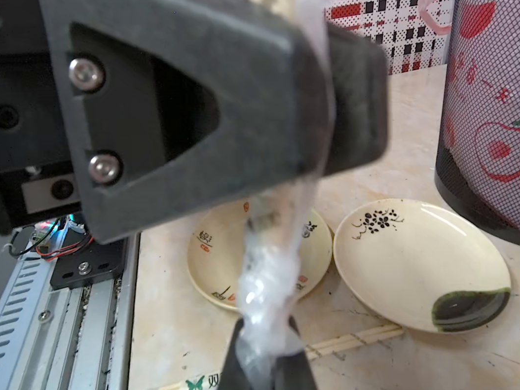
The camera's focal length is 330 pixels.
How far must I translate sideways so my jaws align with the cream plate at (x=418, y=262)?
Right 15.2 centimetres

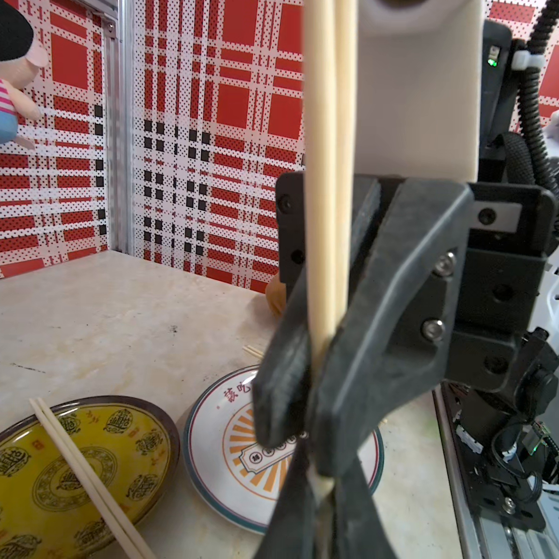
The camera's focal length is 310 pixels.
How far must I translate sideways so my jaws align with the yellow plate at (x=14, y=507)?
Left 22.6 centimetres

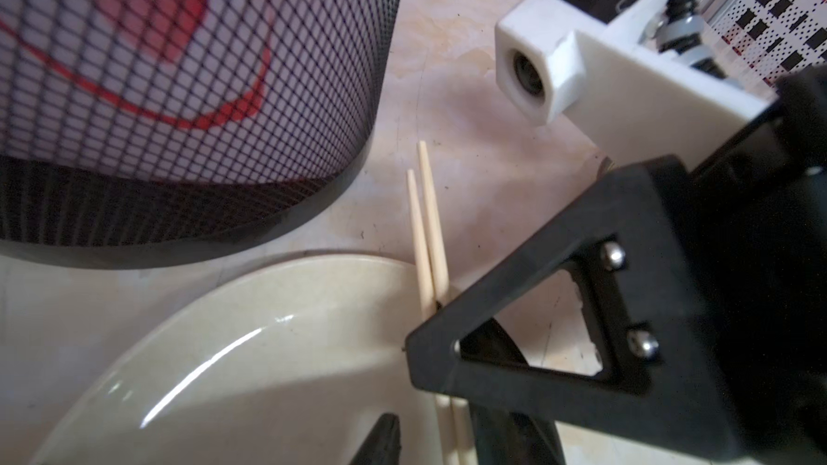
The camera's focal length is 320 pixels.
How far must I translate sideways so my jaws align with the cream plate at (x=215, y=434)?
Left 7.4 centimetres

